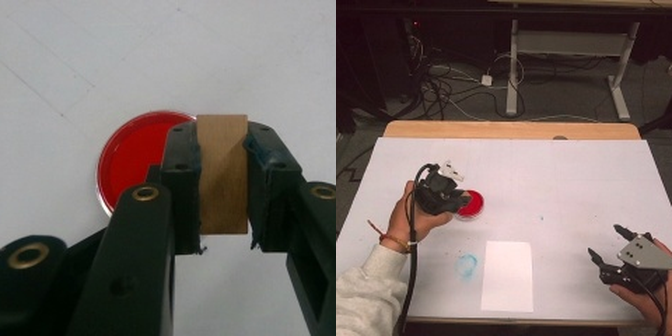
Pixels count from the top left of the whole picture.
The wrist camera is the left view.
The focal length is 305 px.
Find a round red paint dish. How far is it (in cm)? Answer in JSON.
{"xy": [135, 159], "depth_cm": 18.6}
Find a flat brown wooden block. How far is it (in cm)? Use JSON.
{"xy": [223, 173], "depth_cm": 10.2}
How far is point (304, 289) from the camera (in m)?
0.075
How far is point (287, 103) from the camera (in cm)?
20.6
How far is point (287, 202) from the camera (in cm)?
8.4
